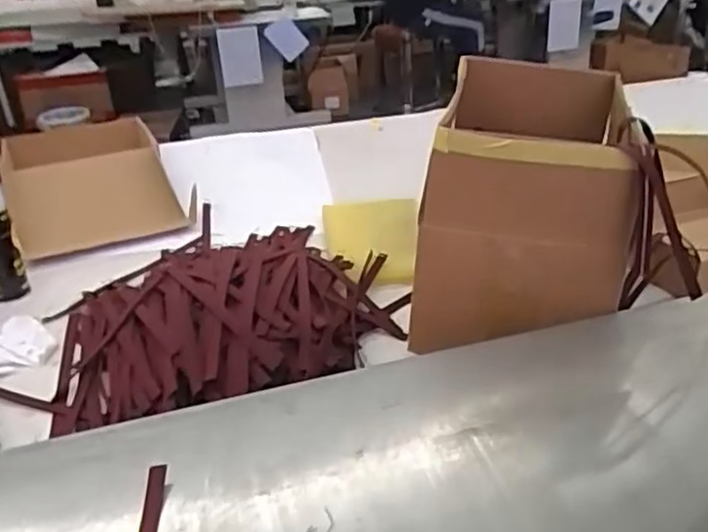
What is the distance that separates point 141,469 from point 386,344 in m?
0.427

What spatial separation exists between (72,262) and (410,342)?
0.676 metres

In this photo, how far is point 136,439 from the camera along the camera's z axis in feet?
2.284

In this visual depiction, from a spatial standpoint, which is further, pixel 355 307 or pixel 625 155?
pixel 355 307

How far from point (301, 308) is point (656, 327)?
47.1 cm

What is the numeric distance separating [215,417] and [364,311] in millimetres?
386

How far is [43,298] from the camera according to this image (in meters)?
1.178

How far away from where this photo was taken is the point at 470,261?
0.881m

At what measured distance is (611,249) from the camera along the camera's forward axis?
0.806m

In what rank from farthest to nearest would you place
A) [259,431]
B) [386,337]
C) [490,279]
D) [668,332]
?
[386,337], [490,279], [668,332], [259,431]

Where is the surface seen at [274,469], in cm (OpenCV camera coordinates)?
(-7.5, 19.1, 66.1)

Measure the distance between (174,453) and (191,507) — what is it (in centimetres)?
7.2

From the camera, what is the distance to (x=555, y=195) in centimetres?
78.7

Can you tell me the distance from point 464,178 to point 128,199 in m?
0.975

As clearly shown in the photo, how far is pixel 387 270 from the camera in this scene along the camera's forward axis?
1.167 m

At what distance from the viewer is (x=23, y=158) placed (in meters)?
1.627

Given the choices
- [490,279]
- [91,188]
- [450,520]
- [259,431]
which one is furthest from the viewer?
[91,188]

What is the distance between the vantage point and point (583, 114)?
1.121 m

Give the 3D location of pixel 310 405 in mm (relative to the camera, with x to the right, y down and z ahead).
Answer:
(-45, 144, 728)

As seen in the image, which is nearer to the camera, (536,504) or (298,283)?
(536,504)

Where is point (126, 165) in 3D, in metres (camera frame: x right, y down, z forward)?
(-0.501, -0.223, 1.560)

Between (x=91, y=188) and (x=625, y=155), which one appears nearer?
(x=625, y=155)

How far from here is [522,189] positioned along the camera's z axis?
795 millimetres
